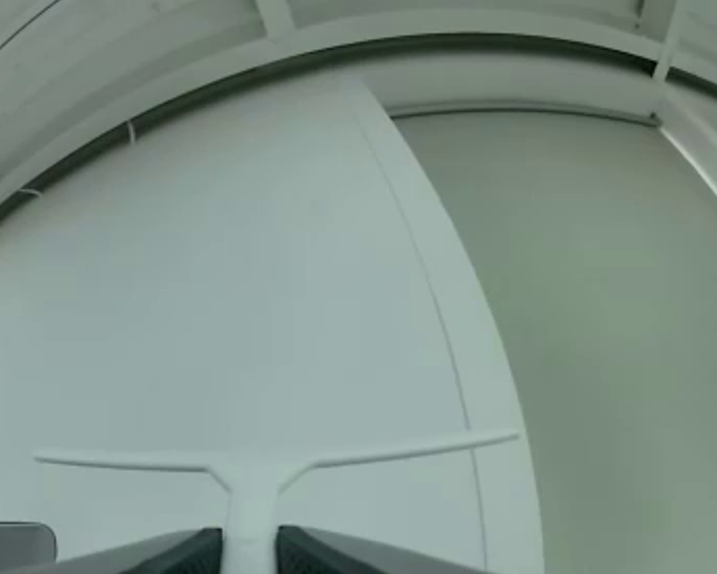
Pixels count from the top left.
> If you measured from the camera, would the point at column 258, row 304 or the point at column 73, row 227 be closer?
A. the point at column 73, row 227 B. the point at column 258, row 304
B.
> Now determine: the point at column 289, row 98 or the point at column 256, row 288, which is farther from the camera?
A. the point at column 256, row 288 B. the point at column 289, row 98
B.
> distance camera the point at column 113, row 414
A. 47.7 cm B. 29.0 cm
A.
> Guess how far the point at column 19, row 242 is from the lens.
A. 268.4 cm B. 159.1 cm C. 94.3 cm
C.
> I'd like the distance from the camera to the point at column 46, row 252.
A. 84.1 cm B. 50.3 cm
A.
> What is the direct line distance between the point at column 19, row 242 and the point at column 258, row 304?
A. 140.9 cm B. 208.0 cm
A.
